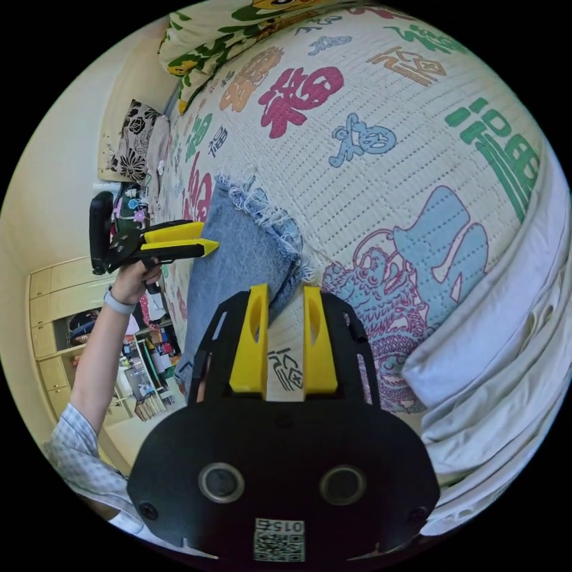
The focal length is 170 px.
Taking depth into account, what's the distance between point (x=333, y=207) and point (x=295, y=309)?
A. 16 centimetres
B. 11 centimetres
B.
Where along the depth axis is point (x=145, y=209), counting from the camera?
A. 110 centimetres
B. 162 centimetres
A.
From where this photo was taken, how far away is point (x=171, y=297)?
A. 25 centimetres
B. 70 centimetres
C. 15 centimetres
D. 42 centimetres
B.
